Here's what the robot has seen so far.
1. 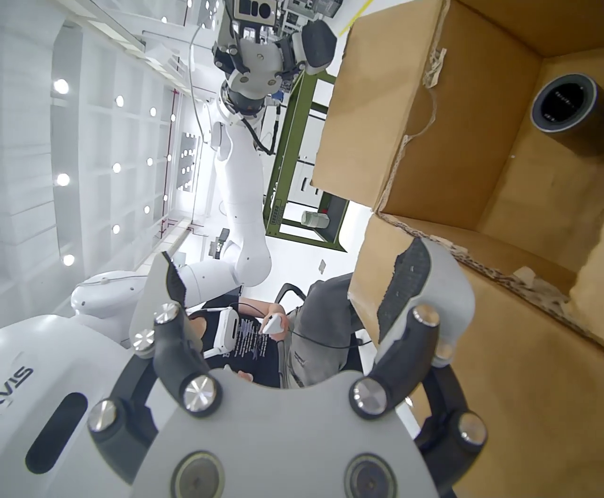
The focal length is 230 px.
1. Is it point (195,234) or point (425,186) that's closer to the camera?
point (425,186)
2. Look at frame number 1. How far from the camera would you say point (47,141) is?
about 9.7 feet
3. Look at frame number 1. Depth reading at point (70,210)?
about 11.7 feet
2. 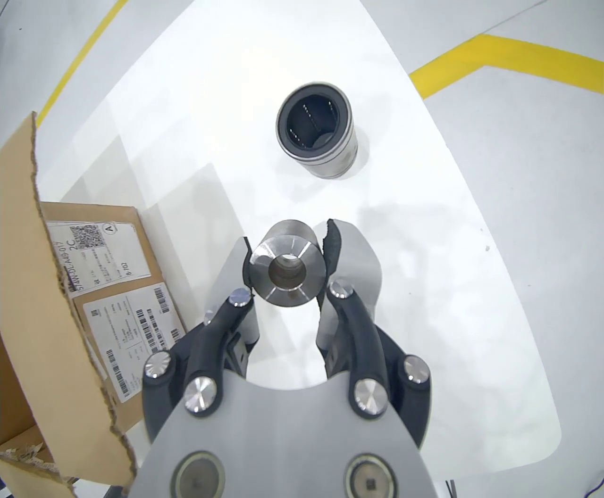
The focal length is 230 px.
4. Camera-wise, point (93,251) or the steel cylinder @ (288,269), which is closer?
the steel cylinder @ (288,269)
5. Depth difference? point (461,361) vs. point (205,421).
about 0.4 feet
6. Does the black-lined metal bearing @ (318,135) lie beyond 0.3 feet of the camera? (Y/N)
Y
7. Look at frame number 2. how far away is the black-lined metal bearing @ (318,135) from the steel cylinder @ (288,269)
about 0.5 feet
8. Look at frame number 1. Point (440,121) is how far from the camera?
about 0.8 feet
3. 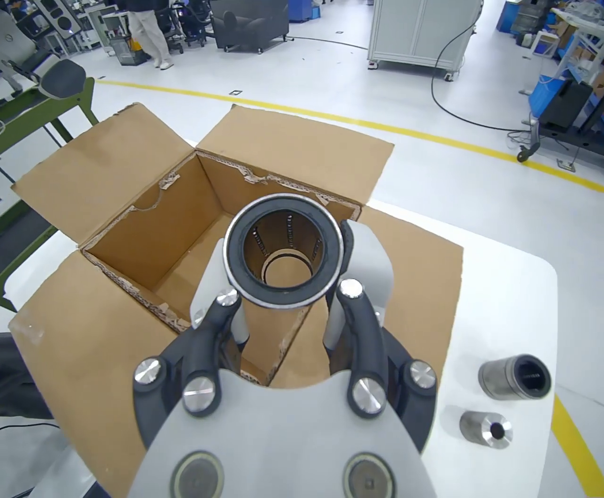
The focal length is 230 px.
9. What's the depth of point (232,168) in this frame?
about 1.2 feet
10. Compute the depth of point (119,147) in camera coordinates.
about 1.1 feet
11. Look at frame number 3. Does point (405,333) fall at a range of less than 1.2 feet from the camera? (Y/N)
Y
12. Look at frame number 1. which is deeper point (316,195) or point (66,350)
point (316,195)
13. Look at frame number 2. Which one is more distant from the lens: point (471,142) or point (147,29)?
point (147,29)
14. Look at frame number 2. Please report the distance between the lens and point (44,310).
about 0.3 feet
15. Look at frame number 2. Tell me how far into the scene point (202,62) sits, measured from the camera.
about 0.8 feet
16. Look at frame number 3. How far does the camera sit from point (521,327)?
about 1.0 feet
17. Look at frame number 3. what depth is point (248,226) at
about 0.3 feet
